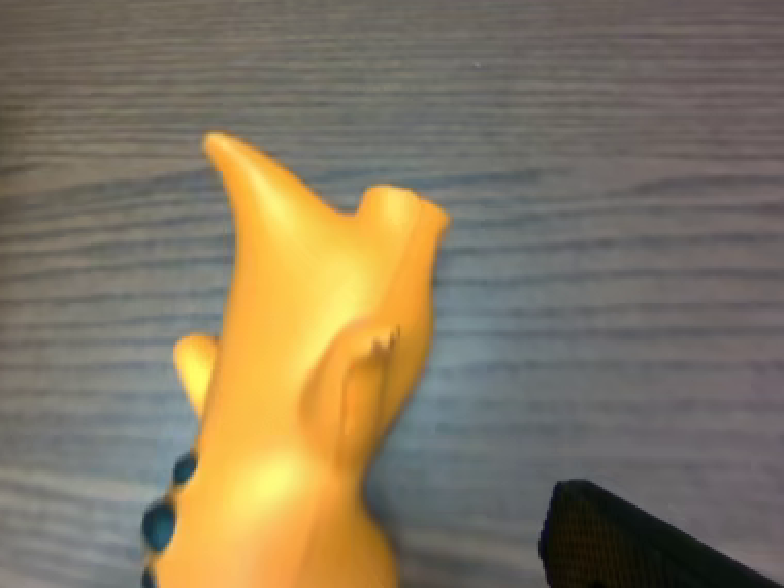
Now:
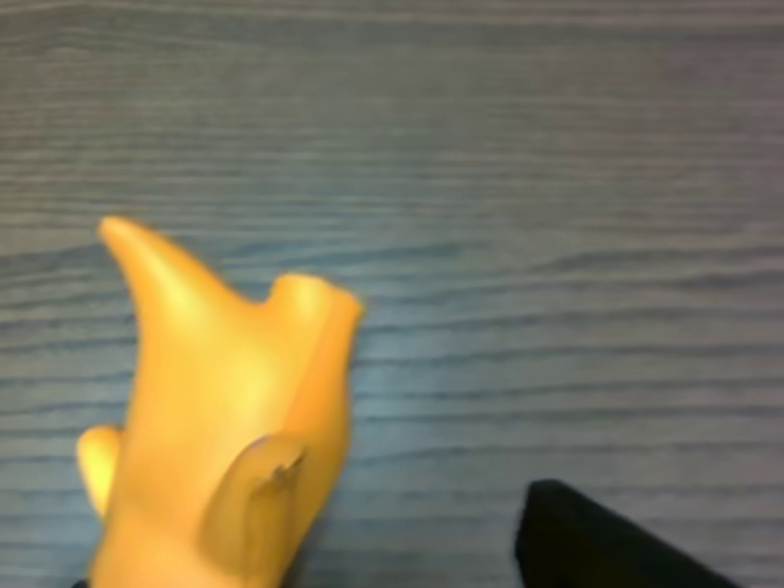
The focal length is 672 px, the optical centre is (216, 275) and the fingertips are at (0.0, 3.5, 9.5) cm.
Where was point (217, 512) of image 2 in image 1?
[317, 384]
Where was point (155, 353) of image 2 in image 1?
[255, 254]
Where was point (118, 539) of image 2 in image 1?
[222, 415]
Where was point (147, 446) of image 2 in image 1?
[249, 335]
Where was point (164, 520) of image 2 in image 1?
[265, 399]
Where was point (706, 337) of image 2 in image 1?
out of view
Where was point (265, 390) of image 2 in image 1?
[359, 283]
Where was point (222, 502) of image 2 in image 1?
[321, 376]
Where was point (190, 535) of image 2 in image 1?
[290, 410]
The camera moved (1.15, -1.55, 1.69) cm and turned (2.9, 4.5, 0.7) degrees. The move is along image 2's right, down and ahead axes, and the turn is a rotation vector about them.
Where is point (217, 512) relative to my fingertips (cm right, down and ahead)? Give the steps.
Same point in image 1: (317, 384)
Lens distortion: small
Corrected for the turn = (317, 384) rotated by (-2.9, -4.5, -0.7) degrees = (266, 417)
Shift in y = 417 − 512 = -95 px
Pixels from centre = 417 − 275 = 142 px
Depth = (focal length × move down − pixels from centre × move ahead) / shift = (672 × (-1.55) − 142 × 1.69) / (-95) = (-1041.6 − 239.98) / (-95) = -1281.58 / (-95) = 13.5 cm
Right of the camera = (x − centre x) × depth / focal length = (217 − 216) × 13.5 / 672 = 0.0 cm
Down from the camera = (y − centre y) × depth / focal length = (512 − 275) × 13.5 / 672 = 4.8 cm
Offset = (right, down, depth) − fingertips = (0.0, 4.8, 13.5) − (0.0, 3.5, 9.5) = (0.0, 1.3, 4.0) cm
Would the fingertips close on that exact spot? no
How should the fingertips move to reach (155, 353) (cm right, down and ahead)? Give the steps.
Same point in image 1: (255, 254)
Lens distortion: small
Corrected for the turn = (255, 254) rotated by (-2.9, -4.5, -0.7) degrees = (202, 288)
Shift in y = 288 − 353 = -65 px
Pixels from centre = 288 − 275 = 13 px
Depth = (focal length × move down − pixels from centre × move ahead) / shift = (672 × (-1.55) − 13 × 1.69) / (-65) = (-1041.6 − 21.97) / (-65) = -1063.57 / (-65) = 16.4 cm
Right of the camera = (x − centre x) × depth / focal length = (155 − 216) × 16.4 / 672 = -1.5 cm
Down from the camera = (y − centre y) × depth / focal length = (353 − 275) × 16.4 / 672 = 1.9 cm
Offset = (right, down, depth) − fingertips = (-1.5, 1.9, 16.4) − (0.0, 3.5, 9.5) = (-1.5, -1.6, 6.9) cm
Would the fingertips close on that exact spot? no
